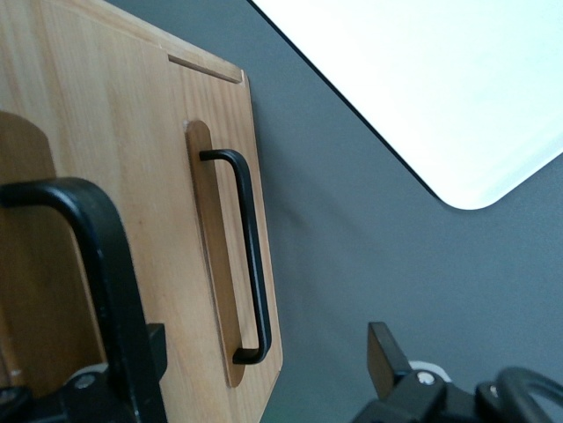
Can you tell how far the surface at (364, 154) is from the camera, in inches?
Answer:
13.5 in.
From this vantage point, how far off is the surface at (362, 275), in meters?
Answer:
0.372 m.
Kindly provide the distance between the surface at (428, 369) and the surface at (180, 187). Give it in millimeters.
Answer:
174 mm.
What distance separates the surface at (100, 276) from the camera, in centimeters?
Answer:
10.1 cm.
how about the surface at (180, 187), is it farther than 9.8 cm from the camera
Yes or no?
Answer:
Yes.
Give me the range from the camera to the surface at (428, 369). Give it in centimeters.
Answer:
9.8 cm.
